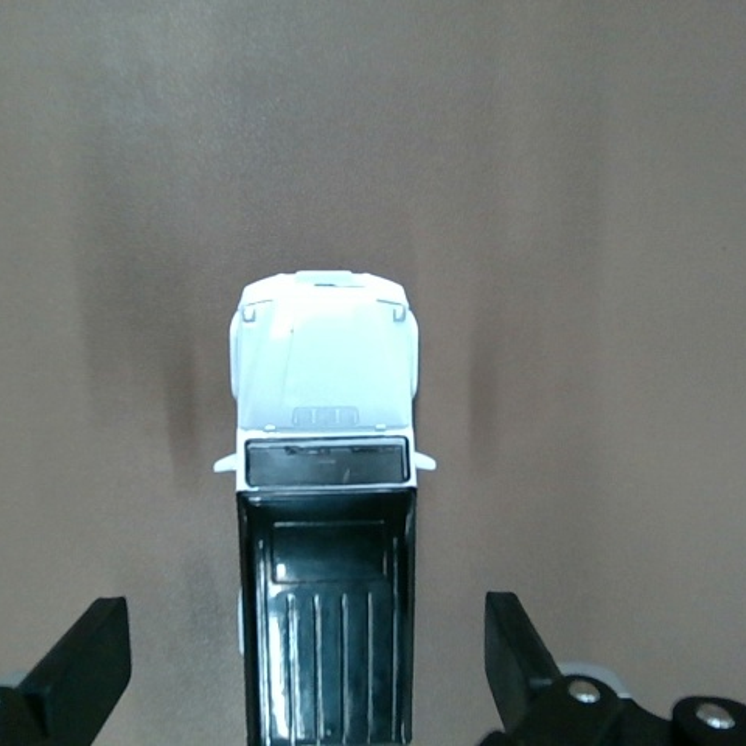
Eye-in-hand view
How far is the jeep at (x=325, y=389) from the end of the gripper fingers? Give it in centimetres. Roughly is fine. 6 centimetres.
